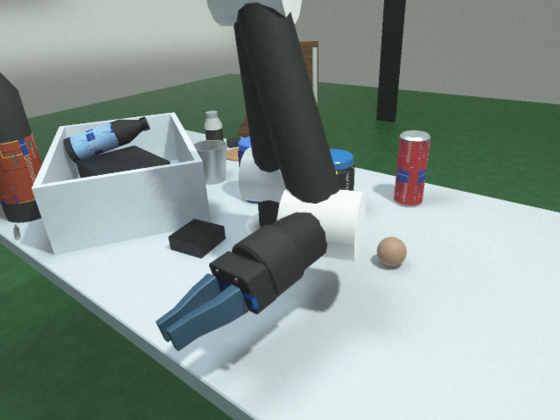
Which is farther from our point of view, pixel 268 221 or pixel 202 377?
pixel 268 221

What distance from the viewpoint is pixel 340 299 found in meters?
0.55

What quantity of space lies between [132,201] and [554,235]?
0.69 meters

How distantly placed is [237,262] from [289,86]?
0.665 feet

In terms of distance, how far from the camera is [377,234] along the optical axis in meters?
0.69

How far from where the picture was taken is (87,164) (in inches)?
33.69

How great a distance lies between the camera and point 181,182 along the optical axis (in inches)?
27.50

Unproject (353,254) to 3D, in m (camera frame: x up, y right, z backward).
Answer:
(-0.050, 0.083, -0.463)

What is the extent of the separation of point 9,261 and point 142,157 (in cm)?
154.9

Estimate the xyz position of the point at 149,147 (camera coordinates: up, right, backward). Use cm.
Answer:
(15.5, -32.4, -101.9)

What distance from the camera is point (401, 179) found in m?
0.76

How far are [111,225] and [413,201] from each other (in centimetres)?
53.6

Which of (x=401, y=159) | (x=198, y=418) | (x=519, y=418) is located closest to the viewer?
(x=519, y=418)

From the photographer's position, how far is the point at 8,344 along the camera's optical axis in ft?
4.90

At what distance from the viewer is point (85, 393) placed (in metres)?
1.29

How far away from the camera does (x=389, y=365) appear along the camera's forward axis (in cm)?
44.7

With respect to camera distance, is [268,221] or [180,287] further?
[268,221]
